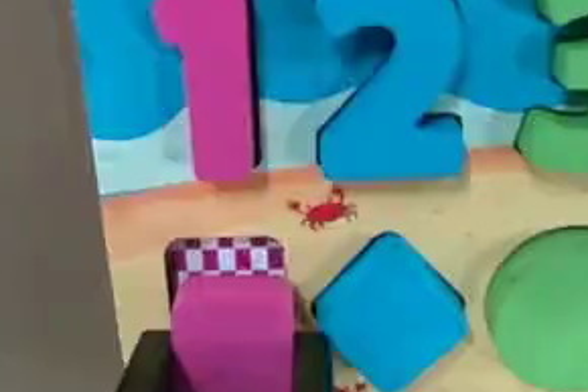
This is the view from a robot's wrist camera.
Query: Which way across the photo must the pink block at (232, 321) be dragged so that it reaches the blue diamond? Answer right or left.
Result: right
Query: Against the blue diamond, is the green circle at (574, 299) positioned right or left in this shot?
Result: right
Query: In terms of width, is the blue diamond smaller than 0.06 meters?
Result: yes
